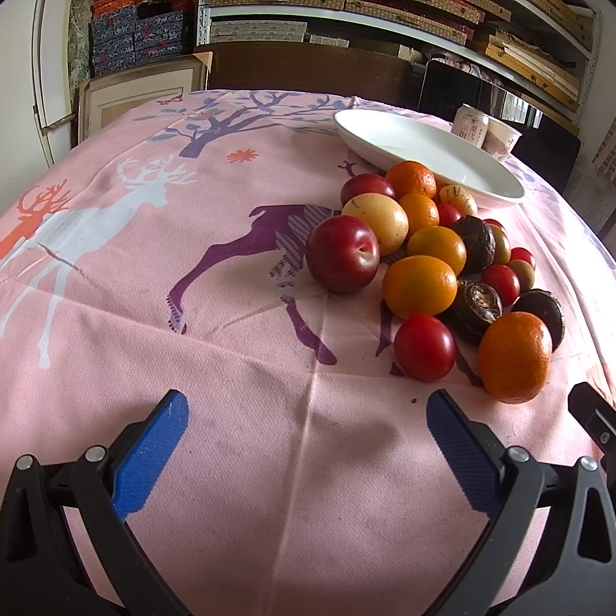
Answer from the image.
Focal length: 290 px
Prompt: How wide is the red fruit at (340,249), so I know how far to open the claw?
Response: 40 mm

Prompt: Hey, which is nearer the camera, the white plate or the small red tomato at (425,345)?
Response: the small red tomato

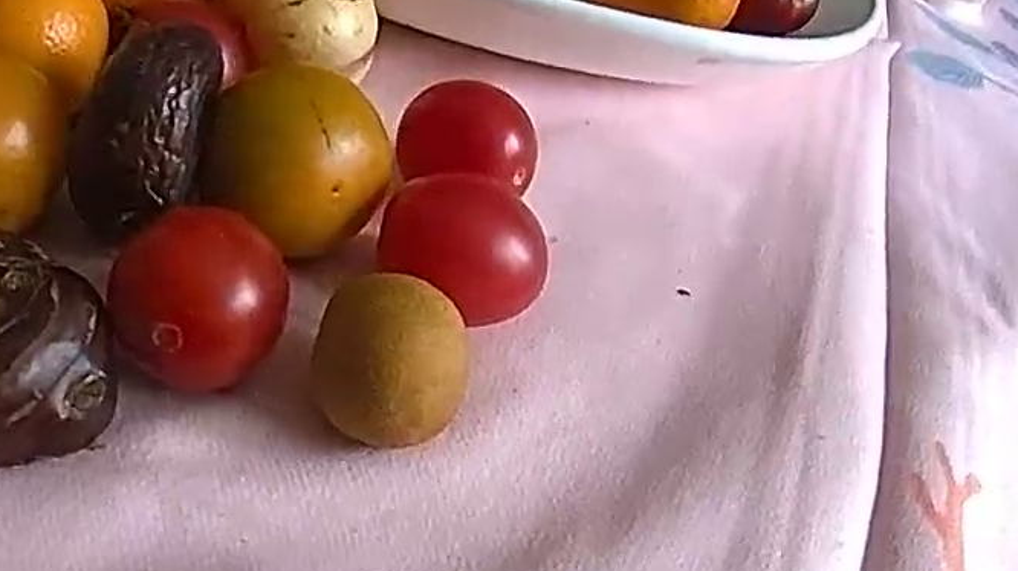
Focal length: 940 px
Prompt: How wide is the tomato at (199,283), so I know how far to open the claw?
Response: 29 mm

